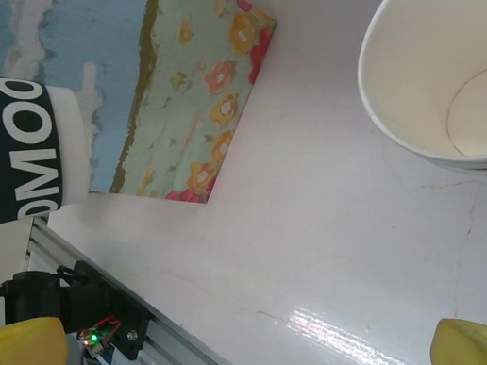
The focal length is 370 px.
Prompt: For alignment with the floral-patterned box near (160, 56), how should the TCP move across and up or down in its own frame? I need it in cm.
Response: 7.1 centimetres left, 4.5 centimetres up

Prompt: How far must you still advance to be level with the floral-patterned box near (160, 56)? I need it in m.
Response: around 0.252 metres

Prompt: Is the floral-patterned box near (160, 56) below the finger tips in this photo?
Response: no

